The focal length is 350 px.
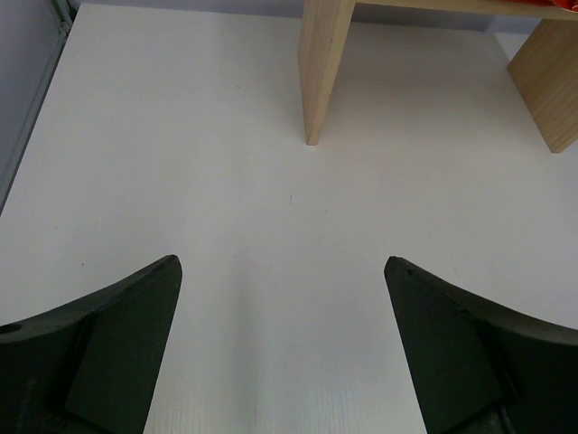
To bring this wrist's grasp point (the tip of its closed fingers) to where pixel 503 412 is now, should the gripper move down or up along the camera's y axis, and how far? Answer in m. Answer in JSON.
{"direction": "down", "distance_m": 0.020}

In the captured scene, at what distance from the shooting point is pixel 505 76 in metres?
0.619

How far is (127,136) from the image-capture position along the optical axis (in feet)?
1.522

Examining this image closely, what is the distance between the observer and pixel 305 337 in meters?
0.365

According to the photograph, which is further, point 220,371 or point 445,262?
point 445,262

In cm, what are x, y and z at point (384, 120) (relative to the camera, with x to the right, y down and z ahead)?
(14.2, -15.1, 53.2)

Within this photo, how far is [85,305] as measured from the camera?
9.1 centimetres

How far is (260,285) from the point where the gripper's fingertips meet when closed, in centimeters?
24.6

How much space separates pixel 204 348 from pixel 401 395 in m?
0.202

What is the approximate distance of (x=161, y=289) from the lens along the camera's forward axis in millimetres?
125

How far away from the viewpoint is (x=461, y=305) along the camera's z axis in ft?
0.301

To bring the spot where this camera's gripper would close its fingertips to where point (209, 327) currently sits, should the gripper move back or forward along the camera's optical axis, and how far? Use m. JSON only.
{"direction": "forward", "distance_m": 0.211}

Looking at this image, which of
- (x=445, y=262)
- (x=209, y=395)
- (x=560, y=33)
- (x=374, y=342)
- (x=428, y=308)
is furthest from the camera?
(x=560, y=33)

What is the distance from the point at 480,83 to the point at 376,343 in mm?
493

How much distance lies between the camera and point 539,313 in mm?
407

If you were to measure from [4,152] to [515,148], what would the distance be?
0.712m

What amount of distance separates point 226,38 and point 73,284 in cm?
44.6

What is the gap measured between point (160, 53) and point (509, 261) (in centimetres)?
58.4

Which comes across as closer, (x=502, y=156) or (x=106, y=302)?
(x=106, y=302)

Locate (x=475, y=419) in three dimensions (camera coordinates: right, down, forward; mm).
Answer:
(44, 47, 82)

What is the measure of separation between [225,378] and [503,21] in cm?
78.5

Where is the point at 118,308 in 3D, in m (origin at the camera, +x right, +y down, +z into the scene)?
(-0.046, 0.024, 0.094)

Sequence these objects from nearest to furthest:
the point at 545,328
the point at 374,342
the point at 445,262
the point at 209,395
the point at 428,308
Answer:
1. the point at 545,328
2. the point at 428,308
3. the point at 209,395
4. the point at 374,342
5. the point at 445,262

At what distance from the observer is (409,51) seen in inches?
24.52

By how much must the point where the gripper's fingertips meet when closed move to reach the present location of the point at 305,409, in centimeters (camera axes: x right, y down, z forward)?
(1.7, 16.0, 18.4)

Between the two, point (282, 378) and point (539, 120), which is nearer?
point (282, 378)

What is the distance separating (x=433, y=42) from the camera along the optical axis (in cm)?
64.3
